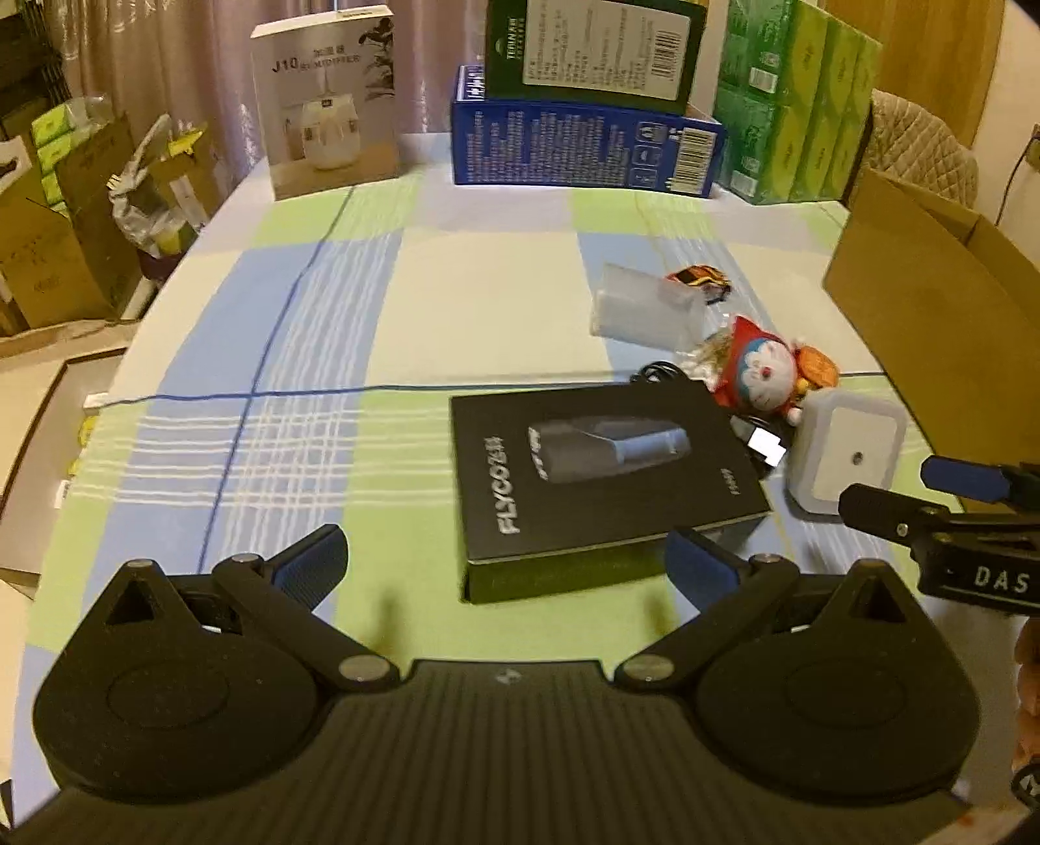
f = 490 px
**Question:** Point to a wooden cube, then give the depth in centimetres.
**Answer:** I can't spot any wooden cube.

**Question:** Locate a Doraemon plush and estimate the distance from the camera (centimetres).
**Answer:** (767, 374), 23 centimeters

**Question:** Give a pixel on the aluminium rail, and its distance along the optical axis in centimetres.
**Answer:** I can't answer that: there isn't an aluminium rail in the photo.

